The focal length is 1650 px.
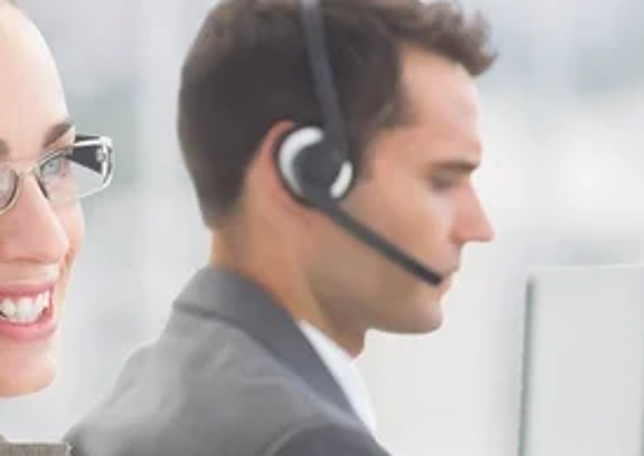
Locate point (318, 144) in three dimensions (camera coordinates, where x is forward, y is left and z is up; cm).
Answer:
(176, 0, 9)

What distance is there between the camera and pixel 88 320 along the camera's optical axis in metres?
5.78

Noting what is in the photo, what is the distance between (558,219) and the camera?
5758 millimetres

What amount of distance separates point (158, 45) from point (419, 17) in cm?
431

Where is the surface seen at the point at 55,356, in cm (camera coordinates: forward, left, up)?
(115, 19, -9)

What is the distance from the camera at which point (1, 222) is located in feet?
3.63

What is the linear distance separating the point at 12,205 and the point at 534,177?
489 centimetres

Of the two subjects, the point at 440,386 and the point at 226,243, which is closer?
the point at 226,243

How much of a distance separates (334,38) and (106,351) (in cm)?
412

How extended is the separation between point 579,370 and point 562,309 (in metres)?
0.08

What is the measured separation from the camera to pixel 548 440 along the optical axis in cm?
229

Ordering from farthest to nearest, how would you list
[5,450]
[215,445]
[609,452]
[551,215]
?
[551,215]
[609,452]
[215,445]
[5,450]

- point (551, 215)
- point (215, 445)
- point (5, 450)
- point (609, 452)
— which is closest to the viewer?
point (5, 450)

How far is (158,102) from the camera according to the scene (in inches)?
231

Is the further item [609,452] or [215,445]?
[609,452]

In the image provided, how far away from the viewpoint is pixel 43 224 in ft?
3.64

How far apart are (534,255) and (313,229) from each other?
3.98 metres

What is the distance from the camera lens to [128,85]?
599 centimetres

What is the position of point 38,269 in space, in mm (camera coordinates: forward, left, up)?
(1124, 195, -28)

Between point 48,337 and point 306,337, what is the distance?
2.02ft

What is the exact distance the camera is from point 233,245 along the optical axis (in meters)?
1.81

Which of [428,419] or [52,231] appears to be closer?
[52,231]

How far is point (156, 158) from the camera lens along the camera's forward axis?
19.1ft
